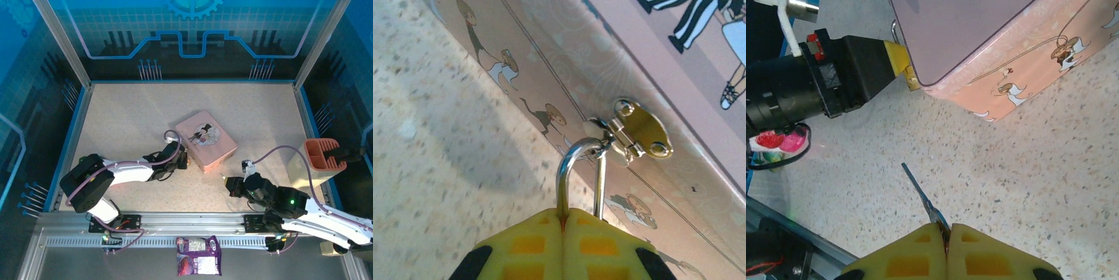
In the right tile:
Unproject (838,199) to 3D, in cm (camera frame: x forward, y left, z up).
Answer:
(38.0, 12.8, -8.2)

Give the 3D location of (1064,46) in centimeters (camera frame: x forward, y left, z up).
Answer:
(18.2, -9.1, 6.4)

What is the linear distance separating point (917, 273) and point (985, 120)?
19.2 centimetres

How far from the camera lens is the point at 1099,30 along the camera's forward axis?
179 mm

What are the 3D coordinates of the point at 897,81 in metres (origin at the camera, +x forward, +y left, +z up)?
(0.350, 0.044, 0.074)

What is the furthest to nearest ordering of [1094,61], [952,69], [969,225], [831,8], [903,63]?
1. [831,8]
2. [903,63]
3. [969,225]
4. [1094,61]
5. [952,69]

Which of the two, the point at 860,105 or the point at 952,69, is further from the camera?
the point at 860,105

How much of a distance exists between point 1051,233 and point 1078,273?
30 millimetres

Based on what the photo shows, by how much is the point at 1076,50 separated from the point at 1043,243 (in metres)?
0.141

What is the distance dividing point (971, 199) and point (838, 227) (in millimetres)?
211

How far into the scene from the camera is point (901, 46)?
269mm

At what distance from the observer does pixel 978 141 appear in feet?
0.821

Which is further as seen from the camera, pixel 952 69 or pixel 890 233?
pixel 890 233

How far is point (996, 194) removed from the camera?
0.227 metres

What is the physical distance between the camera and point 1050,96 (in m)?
0.215

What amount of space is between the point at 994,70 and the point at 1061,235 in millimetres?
124

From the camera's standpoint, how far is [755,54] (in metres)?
0.697

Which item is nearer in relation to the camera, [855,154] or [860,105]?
[860,105]

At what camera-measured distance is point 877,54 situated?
249 millimetres

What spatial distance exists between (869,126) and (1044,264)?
330 mm

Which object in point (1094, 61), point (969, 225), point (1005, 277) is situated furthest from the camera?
point (969, 225)

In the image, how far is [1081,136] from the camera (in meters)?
0.193

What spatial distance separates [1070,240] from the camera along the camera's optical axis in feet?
0.600
